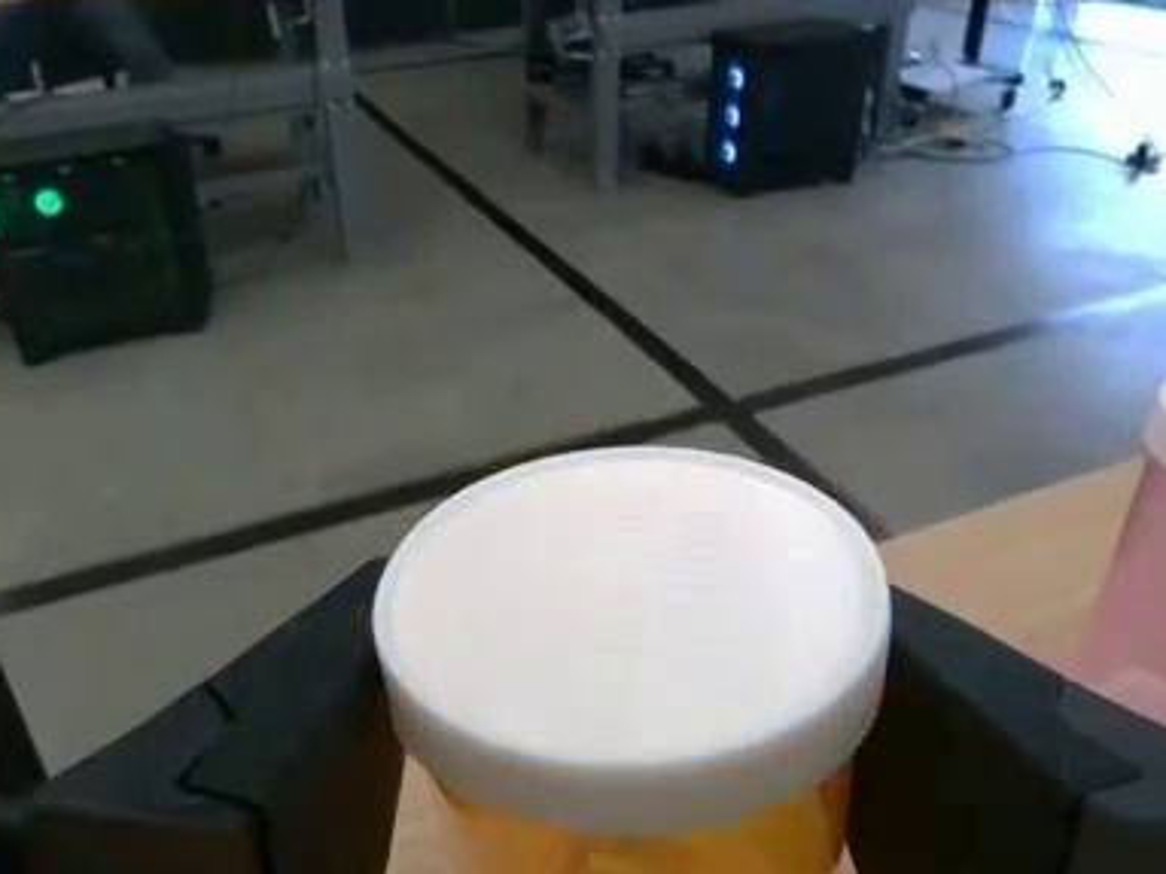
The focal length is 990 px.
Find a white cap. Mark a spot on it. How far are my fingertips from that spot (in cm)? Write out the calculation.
Where the fingertips would meet: pixel (598, 608), depth: about 11.0 cm
White cap: pixel (634, 595), depth: about 8.3 cm
Ahead = object depth - fingertip depth = 8.3 - 11.0 = -2.7 cm
Right of the fingertips: about 0.1 cm
Down from the fingertips: about -0.6 cm
Total distance = sqrt(ahead^2 + right^2 + down^2) = sqrt((-2.7)^2 + 0.1^2 + (-0.6)^2) = 2.8 cm
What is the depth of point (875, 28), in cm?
294.9
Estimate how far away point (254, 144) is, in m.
2.93
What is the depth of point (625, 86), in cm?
324.1
